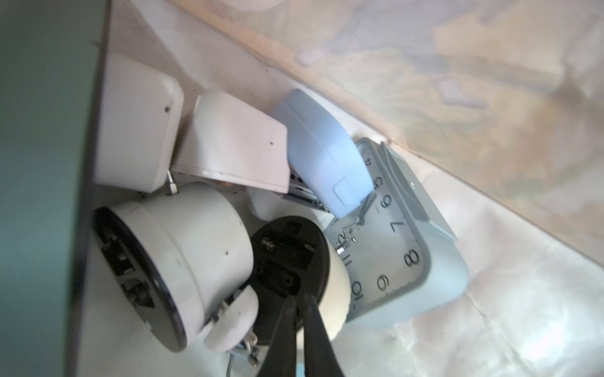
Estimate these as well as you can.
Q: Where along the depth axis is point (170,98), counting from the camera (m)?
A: ~0.094 meters
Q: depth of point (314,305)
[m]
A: ~0.087 meters
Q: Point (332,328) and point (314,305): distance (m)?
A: ~0.060 meters
